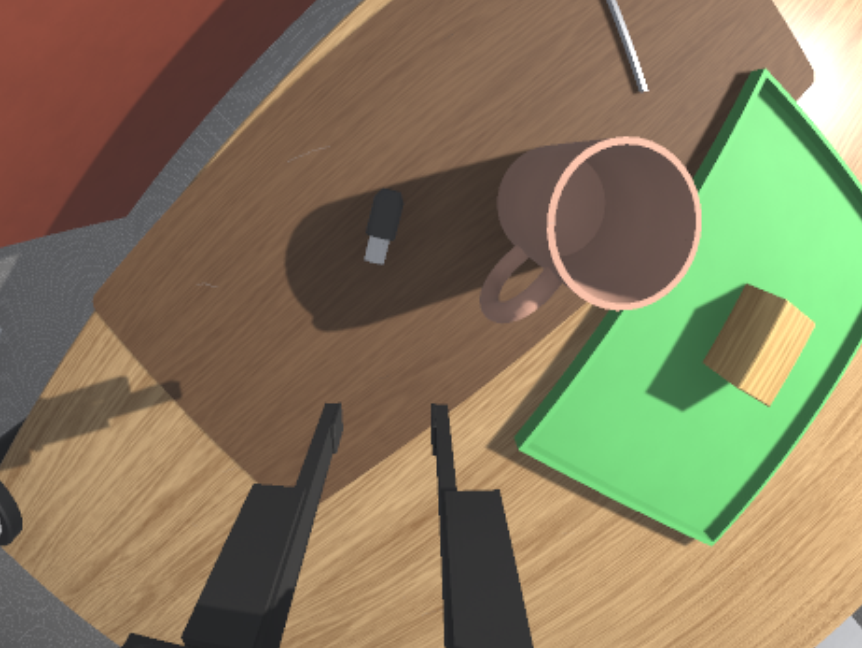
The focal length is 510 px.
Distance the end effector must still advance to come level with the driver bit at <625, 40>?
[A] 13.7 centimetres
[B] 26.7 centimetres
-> [A] 13.7 centimetres
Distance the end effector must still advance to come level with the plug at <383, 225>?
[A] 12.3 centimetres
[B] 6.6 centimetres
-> [A] 12.3 centimetres
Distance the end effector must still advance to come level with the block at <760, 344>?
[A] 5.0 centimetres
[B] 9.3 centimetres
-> [B] 9.3 centimetres
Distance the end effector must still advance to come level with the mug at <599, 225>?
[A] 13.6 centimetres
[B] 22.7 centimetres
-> [A] 13.6 centimetres
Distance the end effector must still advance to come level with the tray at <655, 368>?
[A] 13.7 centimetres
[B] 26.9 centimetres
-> [A] 13.7 centimetres
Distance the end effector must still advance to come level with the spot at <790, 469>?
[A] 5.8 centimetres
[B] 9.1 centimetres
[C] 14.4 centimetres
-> [C] 14.4 centimetres
